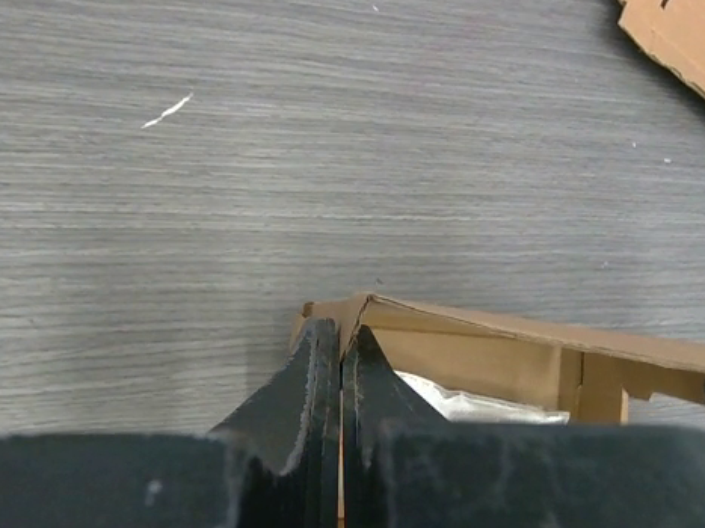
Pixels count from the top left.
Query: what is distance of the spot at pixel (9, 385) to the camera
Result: Around 8.3 inches.
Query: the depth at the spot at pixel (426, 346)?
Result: Around 9.1 inches.
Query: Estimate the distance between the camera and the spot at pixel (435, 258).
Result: Around 10.5 inches.
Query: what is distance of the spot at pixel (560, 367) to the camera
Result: Around 9.3 inches.
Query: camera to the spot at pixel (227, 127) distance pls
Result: Around 9.9 inches.
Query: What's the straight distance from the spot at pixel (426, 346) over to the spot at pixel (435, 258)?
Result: Around 2.0 inches.
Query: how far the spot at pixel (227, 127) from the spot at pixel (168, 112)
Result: Around 1.0 inches.
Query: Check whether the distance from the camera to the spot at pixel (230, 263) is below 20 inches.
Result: Yep.
